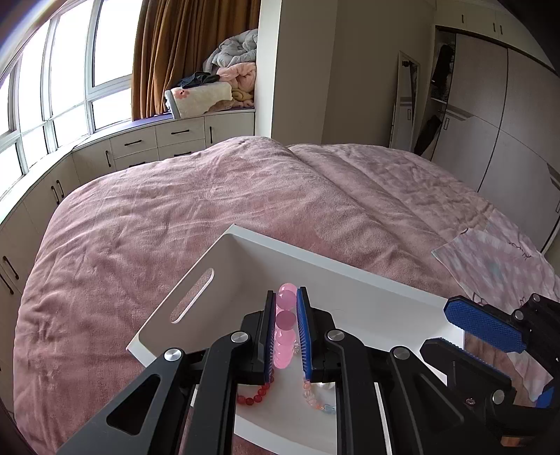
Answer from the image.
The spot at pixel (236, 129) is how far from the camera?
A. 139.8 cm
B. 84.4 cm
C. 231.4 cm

A

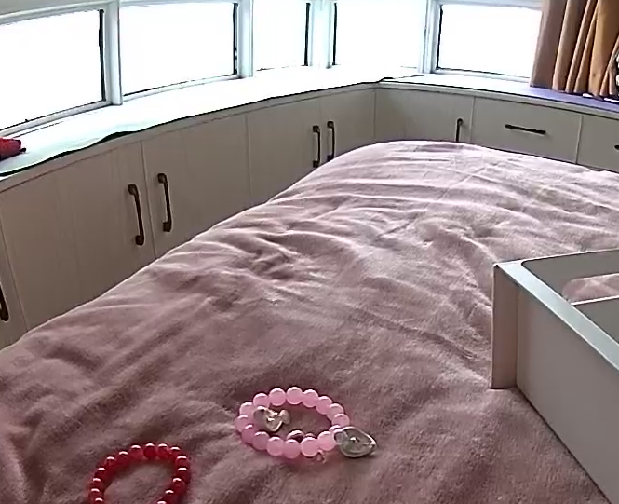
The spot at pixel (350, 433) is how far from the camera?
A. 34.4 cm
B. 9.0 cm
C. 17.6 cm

A

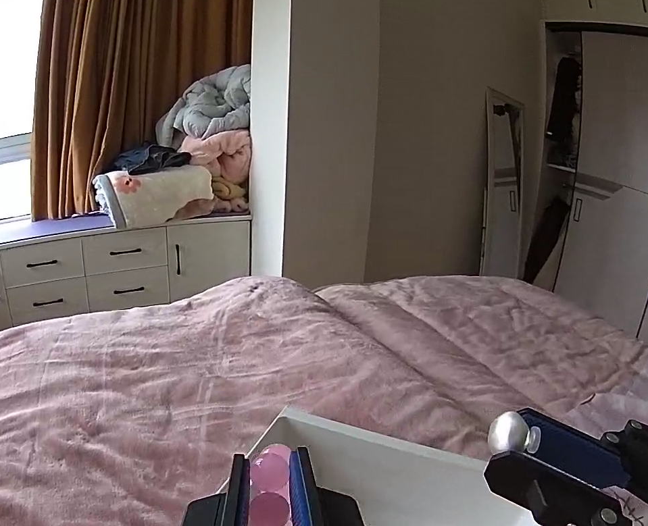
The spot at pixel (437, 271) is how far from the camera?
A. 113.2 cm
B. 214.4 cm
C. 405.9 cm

B

